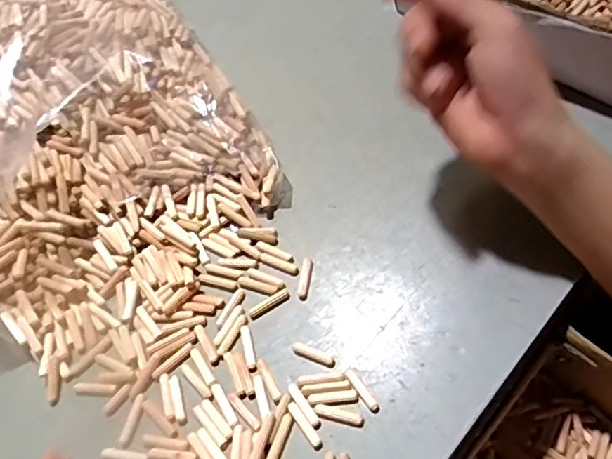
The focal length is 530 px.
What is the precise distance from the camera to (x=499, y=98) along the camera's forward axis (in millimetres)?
290

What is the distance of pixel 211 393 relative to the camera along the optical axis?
350mm

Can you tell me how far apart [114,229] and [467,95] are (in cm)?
27.3

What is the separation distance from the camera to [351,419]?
1.064ft

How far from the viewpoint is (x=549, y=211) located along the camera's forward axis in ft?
1.019

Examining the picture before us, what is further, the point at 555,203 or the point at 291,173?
the point at 291,173

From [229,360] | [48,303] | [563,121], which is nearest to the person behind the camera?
[563,121]

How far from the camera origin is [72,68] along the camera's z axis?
44.1 centimetres

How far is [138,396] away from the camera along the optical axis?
360mm

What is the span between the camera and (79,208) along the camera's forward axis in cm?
42.3

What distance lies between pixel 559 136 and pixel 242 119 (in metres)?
0.247

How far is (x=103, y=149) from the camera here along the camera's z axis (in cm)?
43.6

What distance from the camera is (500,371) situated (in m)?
0.318

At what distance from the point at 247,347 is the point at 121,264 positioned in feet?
0.384

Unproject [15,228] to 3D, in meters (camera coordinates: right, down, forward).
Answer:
(-0.207, -0.002, 0.412)

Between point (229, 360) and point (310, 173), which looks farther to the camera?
point (310, 173)

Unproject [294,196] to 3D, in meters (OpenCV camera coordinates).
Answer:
(-0.008, -0.027, 0.422)

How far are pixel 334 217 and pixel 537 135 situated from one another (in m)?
0.167

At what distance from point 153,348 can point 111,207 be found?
113 mm

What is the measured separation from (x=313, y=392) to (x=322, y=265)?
0.089 m

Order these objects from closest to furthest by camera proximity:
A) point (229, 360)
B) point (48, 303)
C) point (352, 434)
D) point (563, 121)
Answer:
point (563, 121), point (352, 434), point (229, 360), point (48, 303)

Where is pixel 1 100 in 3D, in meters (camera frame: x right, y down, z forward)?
(-0.230, -0.100, 0.430)
